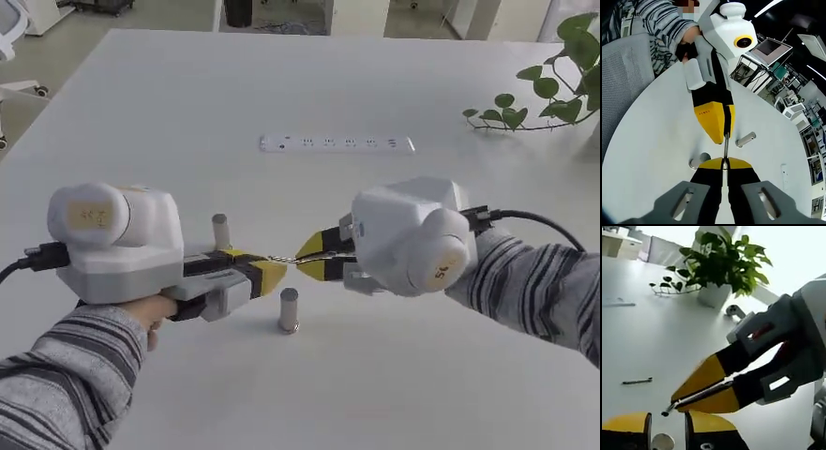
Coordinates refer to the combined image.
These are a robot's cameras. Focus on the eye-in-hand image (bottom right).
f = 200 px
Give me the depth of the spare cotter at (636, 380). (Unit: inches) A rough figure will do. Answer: 11
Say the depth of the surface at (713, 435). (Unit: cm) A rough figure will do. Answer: 8
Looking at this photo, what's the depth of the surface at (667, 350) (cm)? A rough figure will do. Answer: 40
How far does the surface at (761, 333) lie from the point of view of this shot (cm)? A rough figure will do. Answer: 16
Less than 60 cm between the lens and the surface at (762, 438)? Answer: Yes.
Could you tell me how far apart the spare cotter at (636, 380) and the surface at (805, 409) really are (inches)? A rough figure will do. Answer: 17
